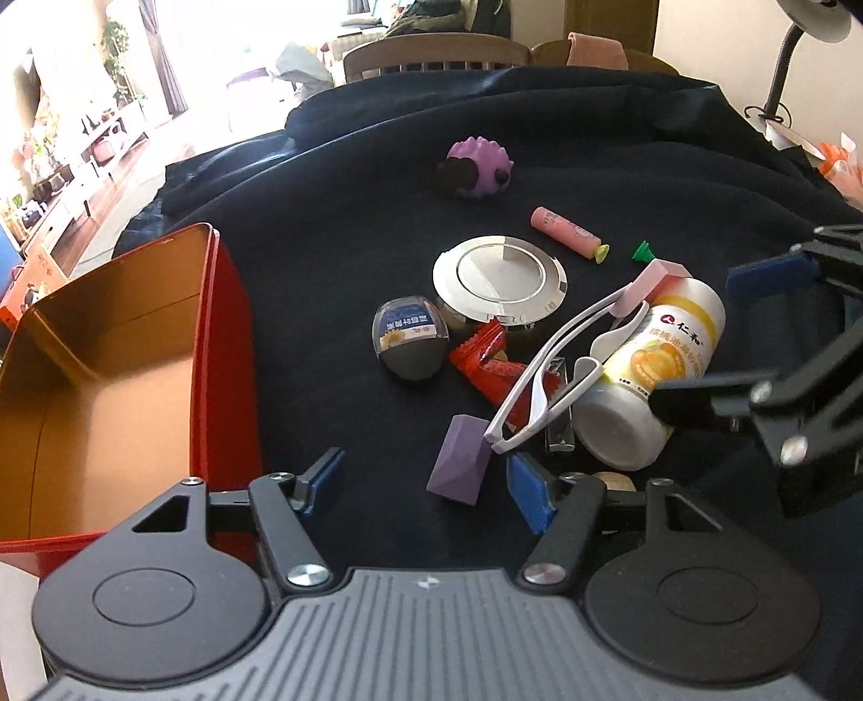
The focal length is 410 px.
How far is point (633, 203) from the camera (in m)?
0.29
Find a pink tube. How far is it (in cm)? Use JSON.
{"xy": [567, 231], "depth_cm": 26.0}
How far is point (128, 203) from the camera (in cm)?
39.2
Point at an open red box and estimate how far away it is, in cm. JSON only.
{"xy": [108, 367], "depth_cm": 23.0}
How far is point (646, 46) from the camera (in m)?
1.68
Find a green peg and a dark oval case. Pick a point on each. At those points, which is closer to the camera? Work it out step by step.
Green peg: at (641, 250), depth ≈ 24.9 cm
Dark oval case: at (411, 345), depth ≈ 20.7 cm
Comparison: 20.7 < 24.9
Closer: dark oval case
